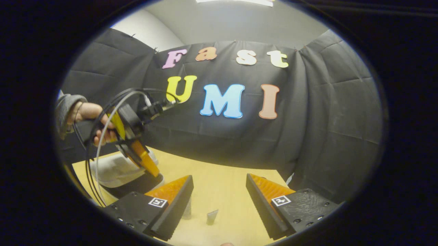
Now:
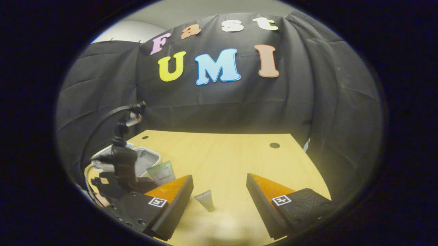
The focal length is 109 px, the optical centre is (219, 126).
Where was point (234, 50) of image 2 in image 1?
[242, 87]
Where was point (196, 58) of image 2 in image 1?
[205, 87]
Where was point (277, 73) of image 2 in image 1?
[275, 116]
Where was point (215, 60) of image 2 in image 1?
[222, 94]
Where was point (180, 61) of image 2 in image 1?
[190, 85]
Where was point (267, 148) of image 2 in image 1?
hidden
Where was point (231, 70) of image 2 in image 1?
[235, 108]
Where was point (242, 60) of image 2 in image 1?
[247, 99]
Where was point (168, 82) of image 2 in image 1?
[173, 104]
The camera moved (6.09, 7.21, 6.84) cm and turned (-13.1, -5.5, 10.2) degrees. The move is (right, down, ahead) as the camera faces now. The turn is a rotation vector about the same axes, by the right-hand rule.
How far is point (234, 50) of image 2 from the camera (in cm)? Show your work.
In image 1: (242, 87)
Lens distortion: too large to triangulate
Estimated depth: about 58.3 cm
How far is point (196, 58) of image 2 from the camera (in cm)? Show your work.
In image 1: (205, 87)
Lens distortion: too large to triangulate
Estimated depth: about 66.6 cm
